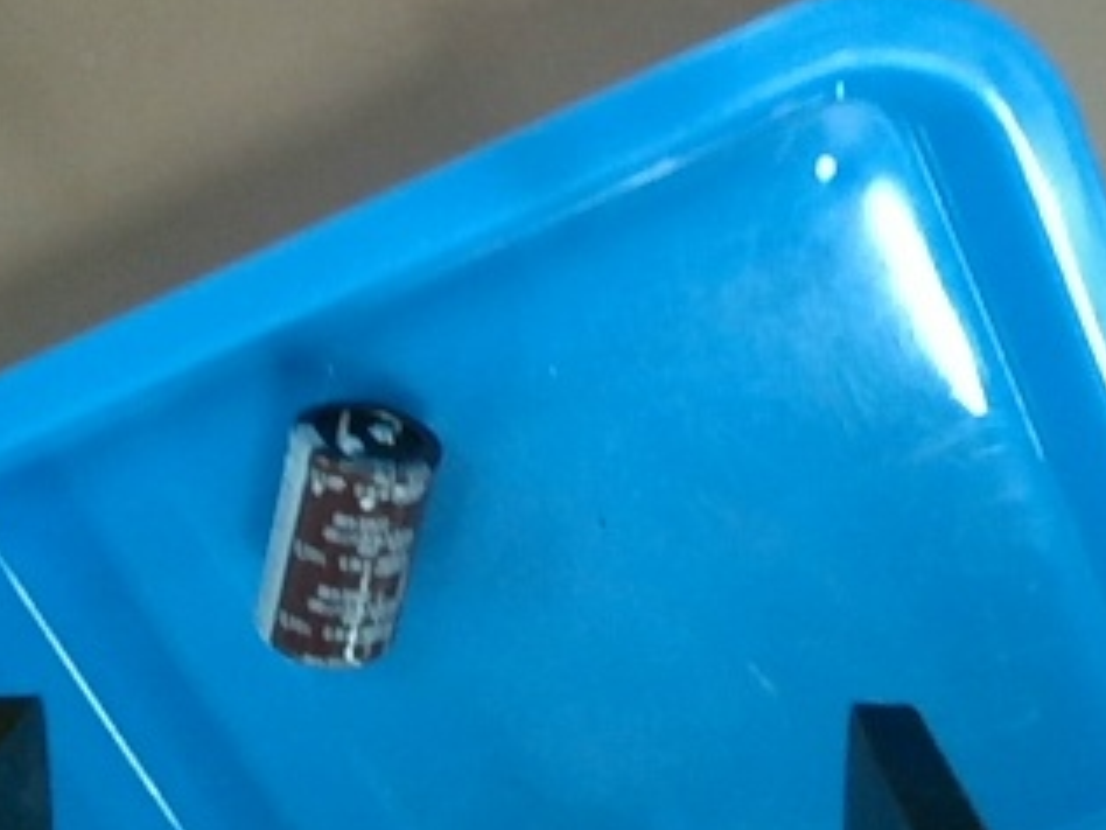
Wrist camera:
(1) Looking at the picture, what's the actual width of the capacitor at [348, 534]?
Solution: 2.8 cm
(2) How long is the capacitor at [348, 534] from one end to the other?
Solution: 5.2 cm
